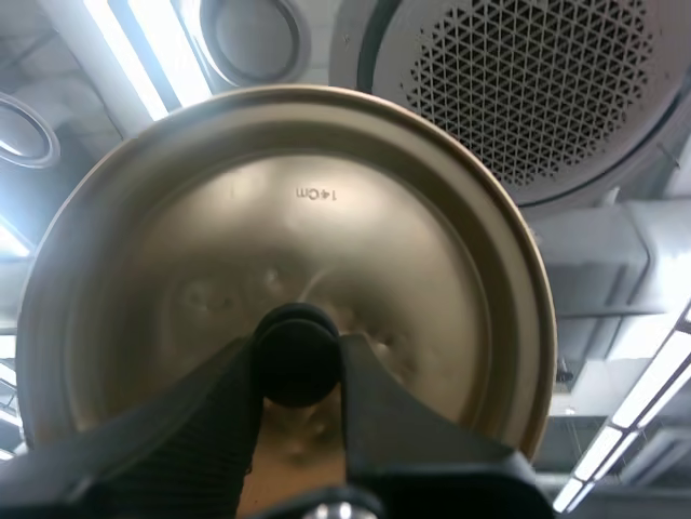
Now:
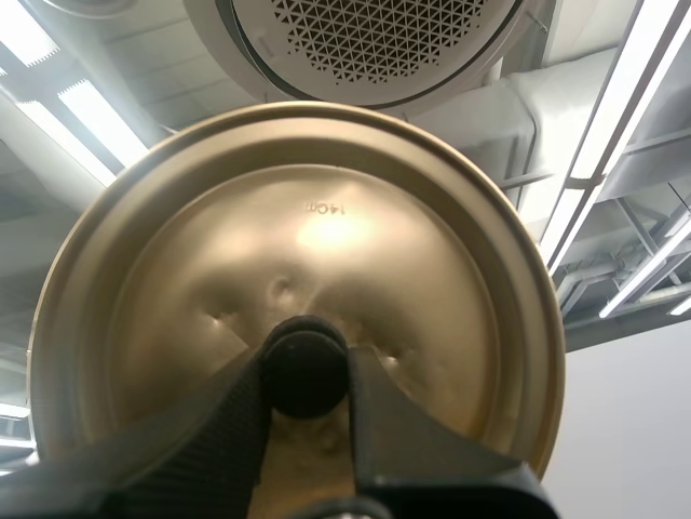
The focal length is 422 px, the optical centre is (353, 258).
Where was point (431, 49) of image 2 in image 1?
[550, 164]
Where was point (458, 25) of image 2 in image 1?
[583, 147]
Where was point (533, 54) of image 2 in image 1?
[654, 185]
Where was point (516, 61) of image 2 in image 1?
[634, 189]
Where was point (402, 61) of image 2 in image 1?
[518, 170]
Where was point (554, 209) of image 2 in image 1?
[659, 349]
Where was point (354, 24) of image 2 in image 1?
[479, 130]
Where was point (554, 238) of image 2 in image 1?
[654, 382]
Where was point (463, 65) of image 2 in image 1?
[581, 184]
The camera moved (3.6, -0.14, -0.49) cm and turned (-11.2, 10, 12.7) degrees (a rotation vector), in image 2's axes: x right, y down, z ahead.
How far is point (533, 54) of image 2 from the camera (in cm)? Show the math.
Same point in image 1: (654, 185)
Lens distortion: small
Corrected for the turn = (654, 185) rotated by (11.2, -10, -12.7) degrees = (539, 52)
Shift in x = 539 - 533 = 6 px, too small to triangulate
Depth ~ 191.1 cm
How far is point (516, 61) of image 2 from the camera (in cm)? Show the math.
Same point in image 1: (634, 189)
Lens distortion: small
Corrected for the turn = (634, 189) rotated by (11.2, -10, -12.7) degrees = (523, 60)
Shift in x = 523 - 516 = 7 px, too small to triangulate
Depth ~ 195.0 cm
